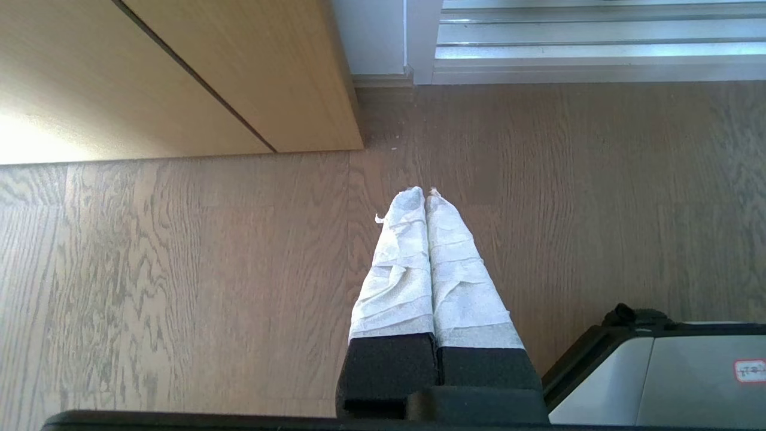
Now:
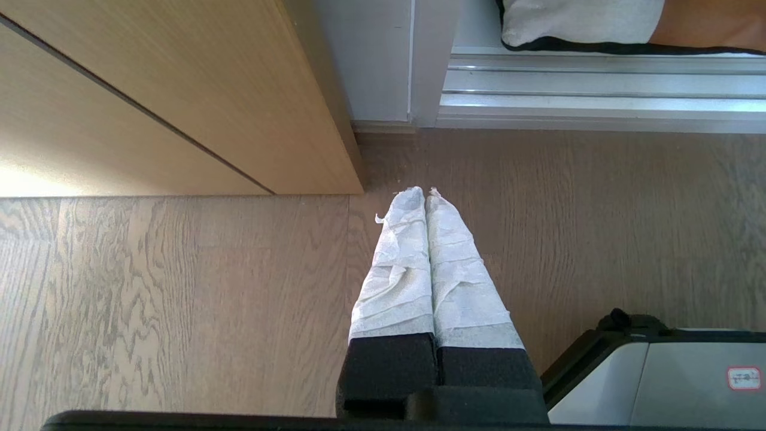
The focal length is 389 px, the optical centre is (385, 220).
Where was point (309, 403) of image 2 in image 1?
[315, 354]
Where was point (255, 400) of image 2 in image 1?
[262, 353]
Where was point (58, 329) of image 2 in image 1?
[68, 290]
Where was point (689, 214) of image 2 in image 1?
[685, 160]
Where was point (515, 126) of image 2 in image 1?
[510, 79]
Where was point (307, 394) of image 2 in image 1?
[313, 345]
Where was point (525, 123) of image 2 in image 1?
[520, 76]
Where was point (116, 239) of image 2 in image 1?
[122, 201]
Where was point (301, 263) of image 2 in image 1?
[304, 219]
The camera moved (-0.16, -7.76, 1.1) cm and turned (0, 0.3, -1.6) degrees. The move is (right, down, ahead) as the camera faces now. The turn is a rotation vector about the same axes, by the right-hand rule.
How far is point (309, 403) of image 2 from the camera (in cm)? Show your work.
In image 1: (315, 354)
Lens distortion: small
Corrected for the turn = (315, 354) rotated by (0, -0.3, 1.6) degrees = (309, 352)
Shift in y = 352 - 403 = -51 px
Pixels from centre = 352 - 220 = 132 px
Depth = (focal length * move down - pixels from centre * move ahead) / shift = (389 * (-7.76) - 132 * 1.1) / (-51) = (-3018.64 - 145.2) / (-51) = -3163.84 / (-51) = 62.0 cm
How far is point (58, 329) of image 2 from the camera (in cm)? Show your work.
In image 1: (68, 290)
Lens distortion: small
Corrected for the turn = (68, 290) rotated by (0, -0.3, 1.6) degrees = (63, 281)
Shift in y = 281 - 329 = -48 px
Pixels from centre = 281 - 220 = 61 px
Depth = (focal length * move down - pixels from centre * move ahead) / shift = (389 * (-7.76) - 61 * 1.1) / (-48) = (-3018.64 - 67.1) / (-48) = -3085.74 / (-48) = 64.3 cm
